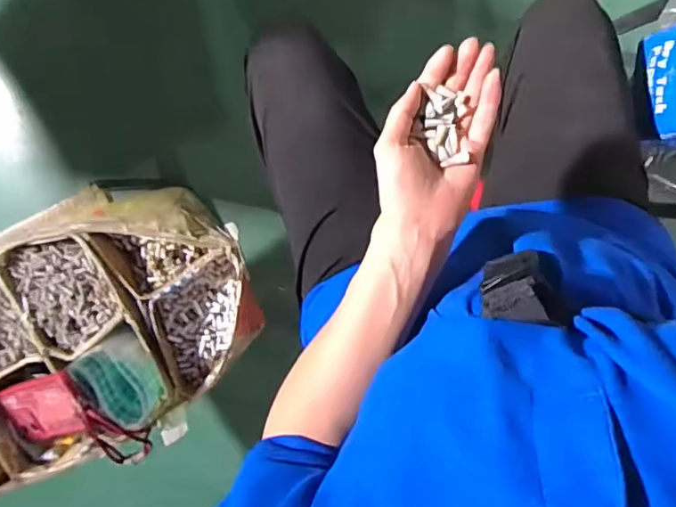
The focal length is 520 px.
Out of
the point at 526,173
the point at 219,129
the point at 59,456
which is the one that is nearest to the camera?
the point at 526,173

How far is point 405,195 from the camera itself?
0.364 metres

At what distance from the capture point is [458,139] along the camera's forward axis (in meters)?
0.389

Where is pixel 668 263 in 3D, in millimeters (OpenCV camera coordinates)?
(306, 7, 500)

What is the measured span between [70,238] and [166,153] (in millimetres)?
494

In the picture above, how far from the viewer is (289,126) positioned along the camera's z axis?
55.8 centimetres

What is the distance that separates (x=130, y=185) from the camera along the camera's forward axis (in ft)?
2.788

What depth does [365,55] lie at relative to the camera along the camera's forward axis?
108.3 centimetres

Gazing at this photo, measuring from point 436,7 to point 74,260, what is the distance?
83.2cm

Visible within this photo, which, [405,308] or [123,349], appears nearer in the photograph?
[405,308]

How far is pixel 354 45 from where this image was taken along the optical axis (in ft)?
3.592

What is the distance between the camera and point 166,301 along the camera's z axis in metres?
0.699

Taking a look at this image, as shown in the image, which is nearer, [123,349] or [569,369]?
[569,369]

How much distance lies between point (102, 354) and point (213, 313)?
147 mm

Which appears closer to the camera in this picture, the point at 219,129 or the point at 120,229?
the point at 120,229

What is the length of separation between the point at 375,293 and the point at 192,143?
88.7 cm

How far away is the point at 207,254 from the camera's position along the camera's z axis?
0.710 meters

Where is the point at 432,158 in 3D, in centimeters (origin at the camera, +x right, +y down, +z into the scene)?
(6.9, -7.1, 38.1)

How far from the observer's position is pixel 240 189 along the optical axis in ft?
4.193

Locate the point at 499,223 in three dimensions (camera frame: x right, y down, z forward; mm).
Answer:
(136, -27, 447)

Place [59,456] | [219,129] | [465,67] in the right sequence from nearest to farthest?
[465,67]
[59,456]
[219,129]

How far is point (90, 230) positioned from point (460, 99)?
492mm

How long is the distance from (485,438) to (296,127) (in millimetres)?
395
